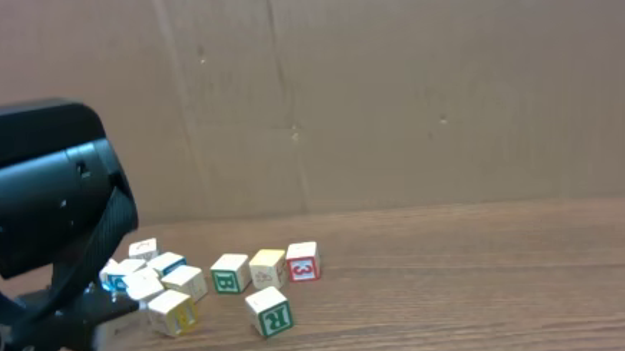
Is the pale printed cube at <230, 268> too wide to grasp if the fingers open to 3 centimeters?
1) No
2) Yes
2
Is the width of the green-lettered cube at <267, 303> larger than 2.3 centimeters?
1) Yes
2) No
1
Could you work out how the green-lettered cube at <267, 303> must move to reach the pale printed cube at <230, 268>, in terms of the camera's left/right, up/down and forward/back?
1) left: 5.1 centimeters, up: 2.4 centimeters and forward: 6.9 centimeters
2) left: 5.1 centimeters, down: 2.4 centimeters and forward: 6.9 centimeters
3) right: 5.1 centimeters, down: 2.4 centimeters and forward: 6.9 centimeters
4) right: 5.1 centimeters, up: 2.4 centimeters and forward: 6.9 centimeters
1
